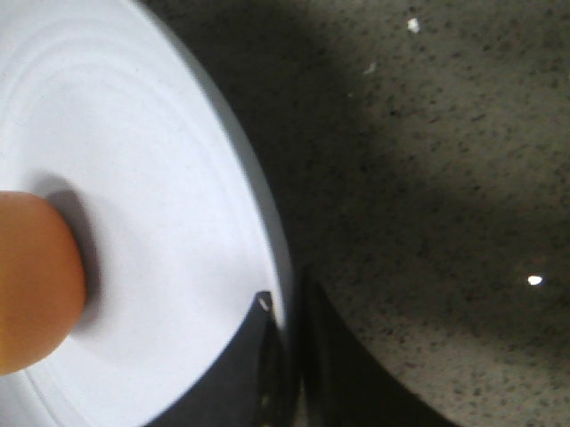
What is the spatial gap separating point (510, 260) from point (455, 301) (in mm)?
25

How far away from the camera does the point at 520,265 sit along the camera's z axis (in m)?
0.157

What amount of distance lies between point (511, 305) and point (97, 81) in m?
0.165

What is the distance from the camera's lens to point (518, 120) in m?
0.152

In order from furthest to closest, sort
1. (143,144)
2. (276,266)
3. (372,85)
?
(372,85) > (143,144) > (276,266)

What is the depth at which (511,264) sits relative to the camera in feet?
0.518

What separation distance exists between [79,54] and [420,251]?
0.464ft

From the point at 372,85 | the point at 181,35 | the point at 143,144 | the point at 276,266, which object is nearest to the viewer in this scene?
the point at 276,266

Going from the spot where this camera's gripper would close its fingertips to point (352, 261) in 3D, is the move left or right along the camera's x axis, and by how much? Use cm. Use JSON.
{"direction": "right", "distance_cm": 2.6}

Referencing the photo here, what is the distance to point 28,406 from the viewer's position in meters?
0.210

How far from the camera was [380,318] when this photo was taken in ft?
0.586

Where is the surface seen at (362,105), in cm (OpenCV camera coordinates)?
(3.1, -3.8, 17.0)

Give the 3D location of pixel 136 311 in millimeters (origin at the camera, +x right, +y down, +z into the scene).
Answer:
(-55, 41, 168)

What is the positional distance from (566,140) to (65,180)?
0.185m

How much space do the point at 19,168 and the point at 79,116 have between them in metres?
0.053

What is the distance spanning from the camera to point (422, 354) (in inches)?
6.85

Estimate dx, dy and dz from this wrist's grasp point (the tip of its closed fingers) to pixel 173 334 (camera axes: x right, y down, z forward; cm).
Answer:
(-4.2, 1.5, 4.0)

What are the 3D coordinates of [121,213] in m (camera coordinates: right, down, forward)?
(-0.059, 0.004, 0.163)

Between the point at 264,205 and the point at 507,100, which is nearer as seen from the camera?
the point at 264,205

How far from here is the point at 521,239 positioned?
15.6 centimetres

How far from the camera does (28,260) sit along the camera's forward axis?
0.159 m

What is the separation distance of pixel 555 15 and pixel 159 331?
0.173m

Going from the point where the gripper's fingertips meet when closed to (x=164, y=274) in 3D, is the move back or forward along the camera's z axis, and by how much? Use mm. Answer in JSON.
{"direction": "forward", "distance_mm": 39}

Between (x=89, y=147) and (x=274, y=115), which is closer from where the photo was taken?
(x=89, y=147)

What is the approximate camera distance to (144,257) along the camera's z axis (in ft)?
0.525

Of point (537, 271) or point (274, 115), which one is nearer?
point (537, 271)

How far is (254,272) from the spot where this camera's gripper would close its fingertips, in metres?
0.018
